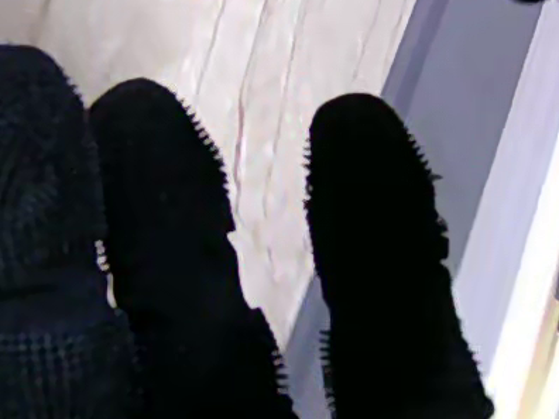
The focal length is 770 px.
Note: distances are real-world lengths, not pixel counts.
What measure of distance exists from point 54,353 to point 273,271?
33.2 cm

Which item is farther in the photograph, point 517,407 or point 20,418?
point 517,407

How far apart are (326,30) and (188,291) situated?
0.319 m

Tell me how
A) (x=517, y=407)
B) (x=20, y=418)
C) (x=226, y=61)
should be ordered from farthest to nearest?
(x=517, y=407) → (x=226, y=61) → (x=20, y=418)

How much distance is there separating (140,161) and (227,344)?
0.028 m

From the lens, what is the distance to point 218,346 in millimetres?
106

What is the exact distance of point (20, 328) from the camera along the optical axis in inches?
3.41

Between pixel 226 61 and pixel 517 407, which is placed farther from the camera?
pixel 517 407

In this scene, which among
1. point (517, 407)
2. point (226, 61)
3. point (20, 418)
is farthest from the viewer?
point (517, 407)

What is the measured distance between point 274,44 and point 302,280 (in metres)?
0.165

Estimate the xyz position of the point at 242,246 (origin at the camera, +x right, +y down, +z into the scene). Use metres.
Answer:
(-0.019, 0.017, 0.373)

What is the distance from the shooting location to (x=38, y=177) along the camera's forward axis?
0.291ft

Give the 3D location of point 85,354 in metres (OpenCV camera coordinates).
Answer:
(-0.023, 0.017, 0.090)

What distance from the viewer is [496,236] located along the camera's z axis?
1.445ft

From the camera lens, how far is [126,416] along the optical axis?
0.093 meters

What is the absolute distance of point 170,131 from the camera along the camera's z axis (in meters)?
0.108

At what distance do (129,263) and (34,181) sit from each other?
0.072ft

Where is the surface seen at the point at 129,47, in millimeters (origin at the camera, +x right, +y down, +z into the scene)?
(-49, -53, 246)

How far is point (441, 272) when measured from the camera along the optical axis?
12.1 centimetres

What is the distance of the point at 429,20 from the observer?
0.537 m

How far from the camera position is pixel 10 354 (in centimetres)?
8.6
